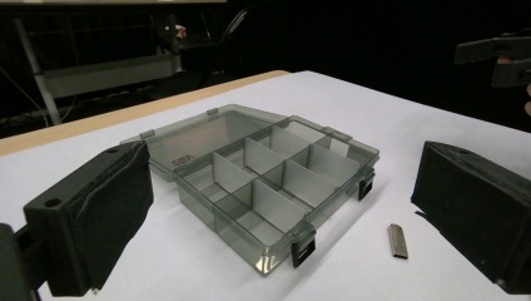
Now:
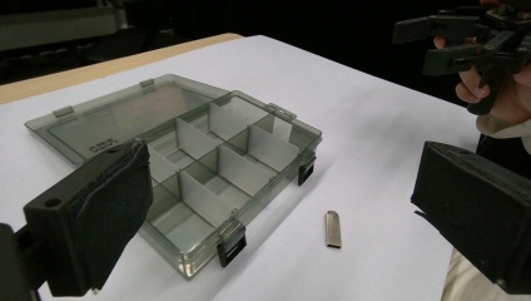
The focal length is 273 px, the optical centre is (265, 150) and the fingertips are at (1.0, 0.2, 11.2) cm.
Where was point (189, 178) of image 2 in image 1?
[264, 186]
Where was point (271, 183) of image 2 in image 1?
[336, 193]
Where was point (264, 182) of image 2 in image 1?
[330, 192]
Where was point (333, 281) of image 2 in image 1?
[403, 289]
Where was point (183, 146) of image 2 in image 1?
[249, 163]
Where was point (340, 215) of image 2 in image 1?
[404, 229]
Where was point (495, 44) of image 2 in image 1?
out of view
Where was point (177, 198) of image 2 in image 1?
[247, 207]
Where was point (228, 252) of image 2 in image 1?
[300, 253]
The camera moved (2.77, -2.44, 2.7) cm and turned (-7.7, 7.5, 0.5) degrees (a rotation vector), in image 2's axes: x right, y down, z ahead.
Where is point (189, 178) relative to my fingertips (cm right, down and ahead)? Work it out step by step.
In image 1: (264, 186)
Lens distortion: small
Without the rotation = (264, 186) rotated by (7.7, -7.5, -0.5) degrees = (228, 149)
Disparity in x = 228 - 189 = 39 px
Pixels from centre = 228 - 265 = -37 px
Depth = (focal length * move right - pixels from centre * move ahead) / disparity = (273 * 2.77 - (-37) * 2.7) / 39 = (756.21 - (-99.9)) / 39 = 856.11 / 39 = 22.0 cm
Right of the camera = (x - centre x) * depth / focal length = (189 - 265) * 22.0 / 273 = -6.1 cm
Down from the camera = (y - centre y) * depth / focal length = (178 - 150) * 22.0 / 273 = 2.3 cm
From the fingertips = (right, down, depth) - fingertips = (-6.1, 2.3, 22.0) - (1.0, 0.2, 11.2) = (-7.1, 2.1, 10.8) cm
If I closed now, would that point be between the fingertips? no
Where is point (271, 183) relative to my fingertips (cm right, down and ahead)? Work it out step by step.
In image 1: (336, 193)
Lens distortion: small
Without the rotation = (336, 193) rotated by (7.7, -7.5, -0.5) degrees = (298, 155)
Disparity in y = 155 - 183 = -28 px
Pixels from centre = 155 - 150 = 5 px
Depth = (focal length * move down - pixels from centre * move ahead) / disparity = (273 * (-2.44) - 5 * 2.7) / (-28) = (-666.12 - 13.5) / (-28) = -679.62 / (-28) = 24.3 cm
Right of the camera = (x - centre x) * depth / focal length = (271 - 265) * 24.3 / 273 = 0.5 cm
Down from the camera = (y - centre y) * depth / focal length = (183 - 150) * 24.3 / 273 = 2.9 cm
From the fingertips = (right, down, depth) - fingertips = (0.5, 2.9, 24.3) - (1.0, 0.2, 11.2) = (-0.5, 2.7, 13.1) cm
If I closed now, would that point be between the fingertips? no
